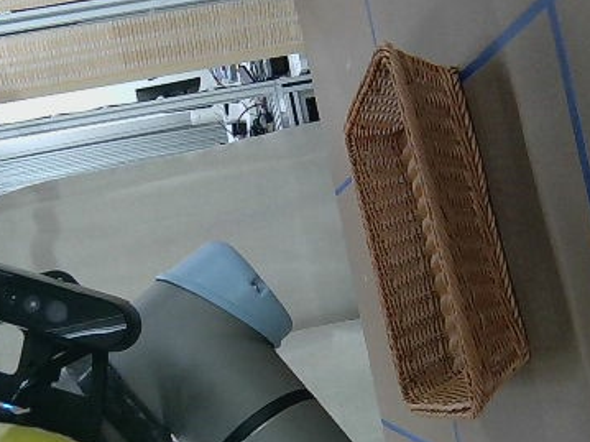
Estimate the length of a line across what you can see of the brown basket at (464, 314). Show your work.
True span: about 32.7 cm
Opposite edges: (382, 47), (476, 415)
Apparent span = sqrt((476 - 382)^2 + (415 - 47)^2) = 380 px
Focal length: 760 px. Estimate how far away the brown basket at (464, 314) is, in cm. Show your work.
Distance = focal length * true span / apparent span = 760 * 32.7 / 380 = 65.4 cm
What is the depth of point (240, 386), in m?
0.41
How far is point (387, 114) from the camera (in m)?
0.82
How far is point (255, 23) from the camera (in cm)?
183.2
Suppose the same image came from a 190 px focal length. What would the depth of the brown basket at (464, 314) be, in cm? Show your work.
Distance = focal length * true span / apparent span = 190 * 32.7 / 380 = 16.4 cm
